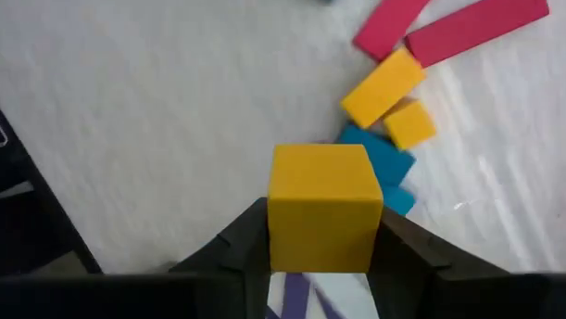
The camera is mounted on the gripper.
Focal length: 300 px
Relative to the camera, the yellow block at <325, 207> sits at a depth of 3.2 in.
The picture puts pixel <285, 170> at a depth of 3.6 in.
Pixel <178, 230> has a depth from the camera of 13.3 in.
